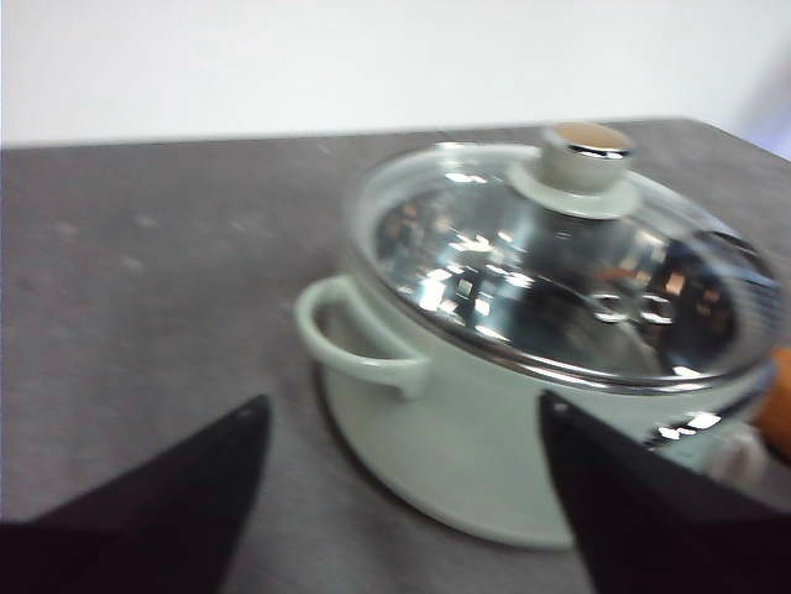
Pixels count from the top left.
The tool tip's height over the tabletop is 18.5 cm.
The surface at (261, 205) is 0.0 cm above the tabletop.
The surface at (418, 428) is 7.9 cm above the tabletop.
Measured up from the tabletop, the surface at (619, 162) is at 18.9 cm.
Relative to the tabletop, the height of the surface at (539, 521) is 5.2 cm.
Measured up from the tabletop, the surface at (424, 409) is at 9.2 cm.
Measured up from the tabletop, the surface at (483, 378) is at 12.5 cm.
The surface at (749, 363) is 13.6 cm above the tabletop.
